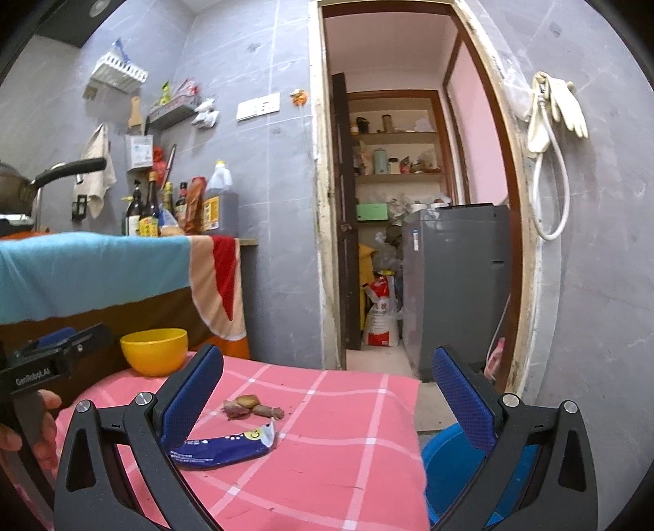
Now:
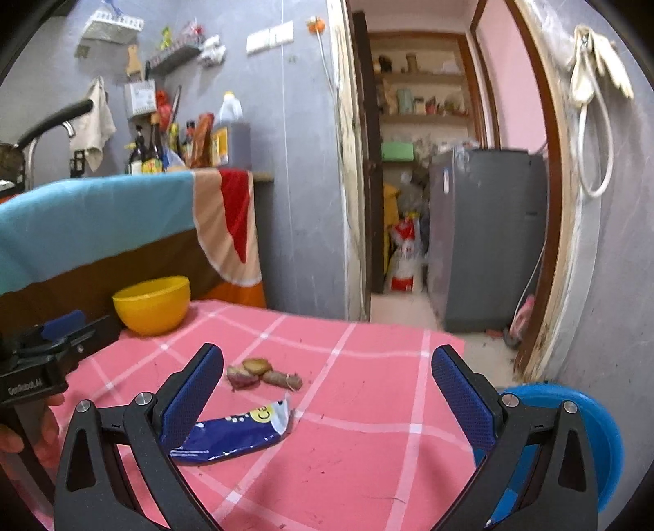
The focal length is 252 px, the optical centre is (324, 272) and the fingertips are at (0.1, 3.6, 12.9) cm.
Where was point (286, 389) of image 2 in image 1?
[271, 417]
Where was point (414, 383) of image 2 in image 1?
[371, 411]
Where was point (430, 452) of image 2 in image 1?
[382, 456]
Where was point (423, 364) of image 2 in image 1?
[380, 398]
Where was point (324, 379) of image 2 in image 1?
[301, 412]
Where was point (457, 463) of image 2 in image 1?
[405, 465]
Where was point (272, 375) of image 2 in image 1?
[260, 408]
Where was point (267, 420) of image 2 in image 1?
[258, 438]
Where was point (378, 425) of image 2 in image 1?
[342, 440]
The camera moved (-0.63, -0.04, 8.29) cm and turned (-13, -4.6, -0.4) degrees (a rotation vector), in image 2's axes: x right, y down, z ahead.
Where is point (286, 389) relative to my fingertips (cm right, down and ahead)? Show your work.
Match in image 1: (271, 417)
Lens distortion: too large to triangulate
Estimated depth: about 23.7 cm
Right of the camera: about -3.9 cm
Down from the camera: about 12.1 cm
From the fingertips = (right, down, depth) - fingertips = (-3.9, 12.1, 23.7) - (0.1, 3.6, 12.9) = (-4.0, 8.5, 10.8) cm
Between the fingers? no
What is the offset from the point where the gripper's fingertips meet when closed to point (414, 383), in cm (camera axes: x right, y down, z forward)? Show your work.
Match in image 1: (371, 411)
Lens distortion: too large to triangulate
Estimated depth: about 21.1 cm
Right of the camera: about 8.5 cm
Down from the camera: about 10.5 cm
From the fingertips = (right, down, depth) - fingertips = (8.5, 10.5, 21.1) - (0.1, 3.6, 12.9) = (8.4, 6.9, 8.2) cm
Between the fingers? no
